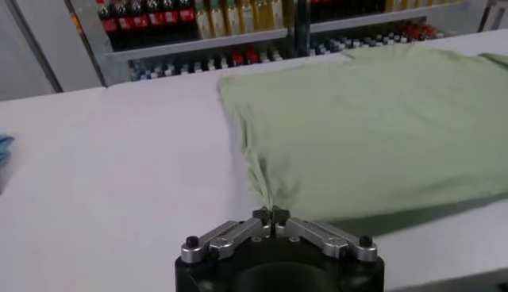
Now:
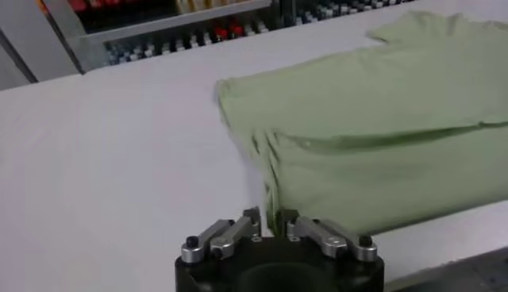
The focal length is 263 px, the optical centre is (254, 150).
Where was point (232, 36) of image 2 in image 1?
[248, 62]
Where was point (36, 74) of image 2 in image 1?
[63, 85]
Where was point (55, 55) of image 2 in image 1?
[82, 70]
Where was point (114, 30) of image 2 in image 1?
[139, 50]
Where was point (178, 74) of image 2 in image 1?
[194, 92]
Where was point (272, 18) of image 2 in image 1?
[287, 48]
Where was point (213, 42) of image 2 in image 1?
[229, 66]
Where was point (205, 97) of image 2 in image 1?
[216, 114]
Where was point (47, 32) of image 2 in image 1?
[78, 49]
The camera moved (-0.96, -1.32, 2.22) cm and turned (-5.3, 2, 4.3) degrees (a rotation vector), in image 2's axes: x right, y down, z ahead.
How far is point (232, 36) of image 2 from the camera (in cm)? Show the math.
Same point in image 1: (248, 62)
Lens distortion: small
Corrected for the turn = (248, 62) rotated by (5.3, -2, -4.3) degrees = (231, 35)
Shift in x = 231 - 232 = -1 px, too small to triangulate
Estimated depth: about 133.6 cm
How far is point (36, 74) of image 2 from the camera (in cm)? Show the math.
Same point in image 1: (63, 85)
Lens distortion: small
Corrected for the turn = (63, 85) rotated by (5.3, -2, -4.3) degrees = (38, 72)
Shift in x = 38 - 36 = 2 px, too small to triangulate
Estimated depth: about 173.7 cm
